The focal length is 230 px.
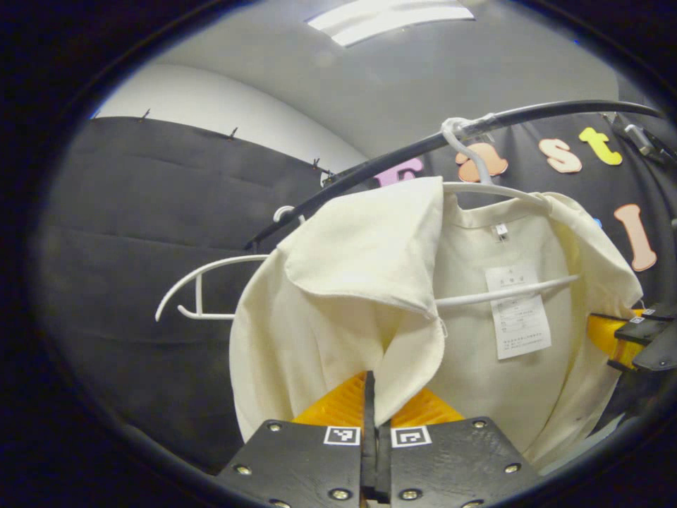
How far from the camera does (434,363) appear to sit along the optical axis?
0.091m

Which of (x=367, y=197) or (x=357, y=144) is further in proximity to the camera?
(x=357, y=144)

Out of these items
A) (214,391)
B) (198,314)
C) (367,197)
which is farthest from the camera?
(214,391)

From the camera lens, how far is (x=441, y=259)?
0.193m

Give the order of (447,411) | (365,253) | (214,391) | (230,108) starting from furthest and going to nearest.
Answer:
(230,108)
(214,391)
(365,253)
(447,411)

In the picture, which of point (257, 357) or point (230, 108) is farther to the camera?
point (230, 108)

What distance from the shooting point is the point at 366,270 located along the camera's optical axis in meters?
0.116

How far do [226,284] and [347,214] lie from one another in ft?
2.516

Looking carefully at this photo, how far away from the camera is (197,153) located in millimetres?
819

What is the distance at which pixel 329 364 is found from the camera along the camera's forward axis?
140mm

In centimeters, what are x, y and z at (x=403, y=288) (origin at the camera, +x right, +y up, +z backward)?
(3.1, -1.9, -10.4)

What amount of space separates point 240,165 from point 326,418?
1.221 metres

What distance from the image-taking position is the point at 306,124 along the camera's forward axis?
1.829m

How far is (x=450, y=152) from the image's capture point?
918 mm

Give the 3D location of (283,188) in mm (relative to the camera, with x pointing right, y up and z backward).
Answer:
(-320, 414, -1189)

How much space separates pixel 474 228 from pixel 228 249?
33.92 inches

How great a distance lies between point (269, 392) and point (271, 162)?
4.368 feet

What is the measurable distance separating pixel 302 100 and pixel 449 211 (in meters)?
2.385

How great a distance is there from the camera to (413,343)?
110 millimetres

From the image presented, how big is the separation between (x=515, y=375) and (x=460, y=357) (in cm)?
6.0

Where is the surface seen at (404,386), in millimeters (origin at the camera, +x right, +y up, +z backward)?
(30, -76, -91)

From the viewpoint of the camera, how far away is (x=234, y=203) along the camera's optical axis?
0.922 m

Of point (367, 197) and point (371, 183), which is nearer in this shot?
point (367, 197)
